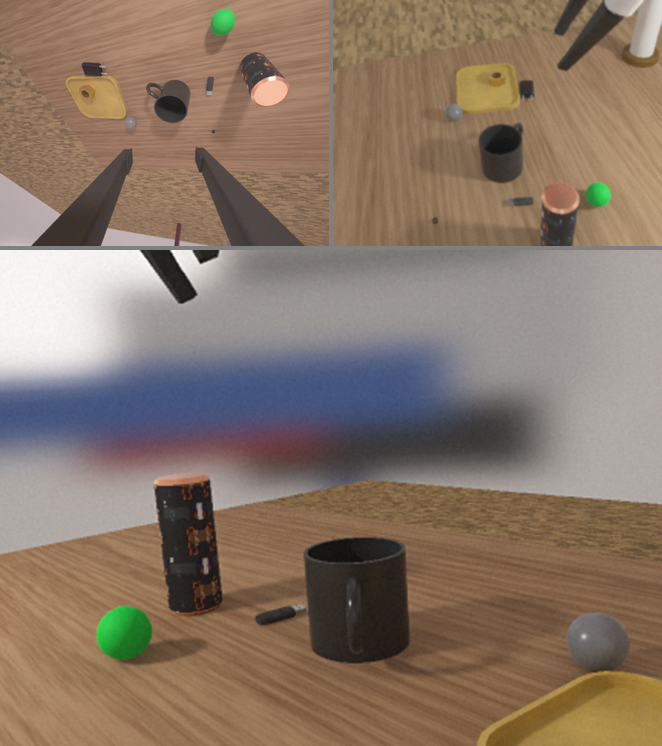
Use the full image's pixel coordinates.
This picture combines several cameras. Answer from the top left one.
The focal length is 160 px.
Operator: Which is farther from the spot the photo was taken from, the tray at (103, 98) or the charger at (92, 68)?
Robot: That would be the tray.
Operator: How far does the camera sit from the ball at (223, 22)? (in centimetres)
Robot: I'd estimate 27.3 centimetres.
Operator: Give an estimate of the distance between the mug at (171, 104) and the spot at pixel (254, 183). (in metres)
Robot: 1.916 metres or so.
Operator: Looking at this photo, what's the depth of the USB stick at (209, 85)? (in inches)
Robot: 15.2 inches from the camera.
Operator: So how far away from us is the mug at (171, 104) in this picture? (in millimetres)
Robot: Close to 451 millimetres.
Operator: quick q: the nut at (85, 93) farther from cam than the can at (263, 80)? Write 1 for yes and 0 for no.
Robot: 1
